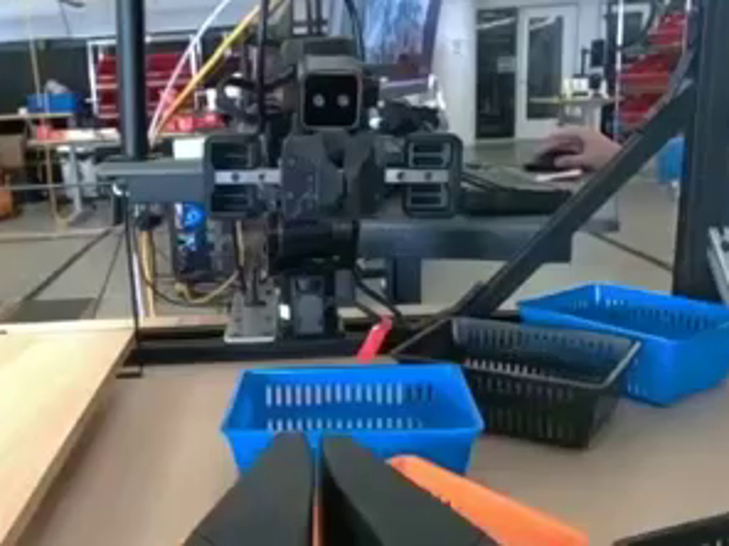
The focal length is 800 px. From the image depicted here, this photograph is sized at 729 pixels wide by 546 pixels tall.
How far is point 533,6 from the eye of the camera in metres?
3.852

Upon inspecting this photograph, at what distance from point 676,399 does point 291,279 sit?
336 mm

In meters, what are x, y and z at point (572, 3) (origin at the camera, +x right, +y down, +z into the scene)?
(0.918, -1.211, 3.870)

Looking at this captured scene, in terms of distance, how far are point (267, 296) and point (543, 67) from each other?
132.40 inches

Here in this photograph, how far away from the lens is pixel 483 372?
0.603 m

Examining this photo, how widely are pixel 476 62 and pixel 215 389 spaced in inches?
132.85

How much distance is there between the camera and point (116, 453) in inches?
22.73

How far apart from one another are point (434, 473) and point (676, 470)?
21.5 centimetres

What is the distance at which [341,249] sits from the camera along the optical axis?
717 millimetres

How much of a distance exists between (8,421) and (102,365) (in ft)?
0.399

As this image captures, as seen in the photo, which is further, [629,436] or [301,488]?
[629,436]

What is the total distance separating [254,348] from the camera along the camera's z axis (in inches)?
29.82

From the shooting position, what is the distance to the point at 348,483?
0.283ft

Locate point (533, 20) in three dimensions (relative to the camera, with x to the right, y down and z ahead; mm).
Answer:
(743, -1137, 3852)

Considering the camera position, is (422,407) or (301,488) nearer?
(301,488)

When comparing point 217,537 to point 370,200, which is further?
point 370,200

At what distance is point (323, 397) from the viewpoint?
0.597m

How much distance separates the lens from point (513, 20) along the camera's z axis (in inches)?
150.29

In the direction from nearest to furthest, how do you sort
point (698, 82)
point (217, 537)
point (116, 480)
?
point (217, 537) → point (116, 480) → point (698, 82)

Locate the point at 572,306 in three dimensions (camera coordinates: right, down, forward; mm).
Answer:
(194, 33, 795)

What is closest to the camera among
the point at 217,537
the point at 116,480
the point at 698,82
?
the point at 217,537

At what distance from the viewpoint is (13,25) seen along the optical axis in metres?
3.710
